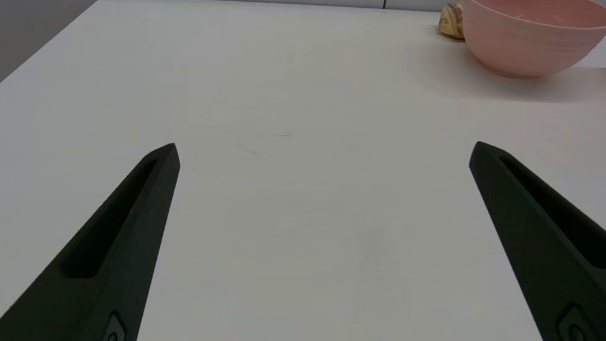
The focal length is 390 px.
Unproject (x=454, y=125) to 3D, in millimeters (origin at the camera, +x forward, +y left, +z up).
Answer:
(358, -140, 42)

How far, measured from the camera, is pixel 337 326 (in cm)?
20.5

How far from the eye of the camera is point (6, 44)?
605 mm

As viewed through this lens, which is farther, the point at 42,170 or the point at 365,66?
the point at 365,66

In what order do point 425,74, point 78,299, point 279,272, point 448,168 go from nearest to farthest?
point 78,299, point 279,272, point 448,168, point 425,74

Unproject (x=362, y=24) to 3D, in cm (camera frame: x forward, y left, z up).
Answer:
(53.9, -8.3, 20.2)

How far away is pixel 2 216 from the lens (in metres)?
0.25

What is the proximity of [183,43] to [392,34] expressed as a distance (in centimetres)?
27.0

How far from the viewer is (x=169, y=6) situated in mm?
549

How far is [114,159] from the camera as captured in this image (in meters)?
0.29

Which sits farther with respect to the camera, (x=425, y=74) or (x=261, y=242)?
(x=425, y=74)

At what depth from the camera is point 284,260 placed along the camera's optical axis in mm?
234

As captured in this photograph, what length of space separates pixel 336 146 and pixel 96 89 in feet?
0.78

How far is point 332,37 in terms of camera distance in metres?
0.50

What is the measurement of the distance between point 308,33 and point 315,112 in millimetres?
187

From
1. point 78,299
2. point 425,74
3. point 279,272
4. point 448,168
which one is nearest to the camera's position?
point 78,299

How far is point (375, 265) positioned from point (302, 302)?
5.1 centimetres

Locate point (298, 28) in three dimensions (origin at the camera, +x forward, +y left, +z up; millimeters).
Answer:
(514, 7, 188)

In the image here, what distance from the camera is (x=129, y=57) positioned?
0.42 meters

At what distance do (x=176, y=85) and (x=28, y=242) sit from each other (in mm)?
203

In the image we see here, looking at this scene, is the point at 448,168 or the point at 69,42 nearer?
the point at 448,168

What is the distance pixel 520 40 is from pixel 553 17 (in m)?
0.13

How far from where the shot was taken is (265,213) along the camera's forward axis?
0.26 m
